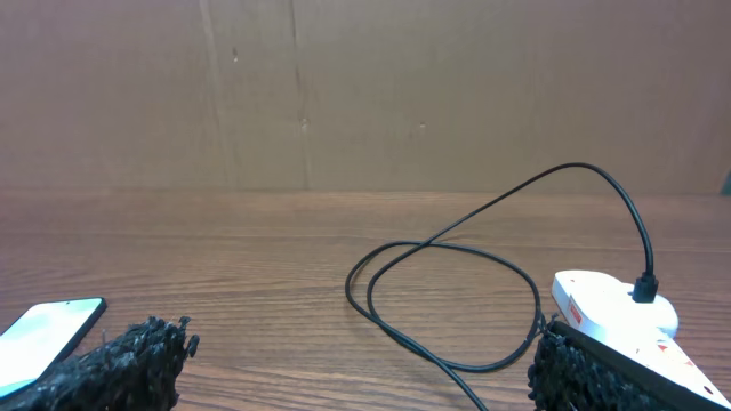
**If the phone at (43,335) tows the black connector at (645,284) behind it, which way is the pair heading in the image, left or right?**
left

**If the image were rotated a full 360 degrees, which side would the black connector at (645,284) be on, right or left?**
right

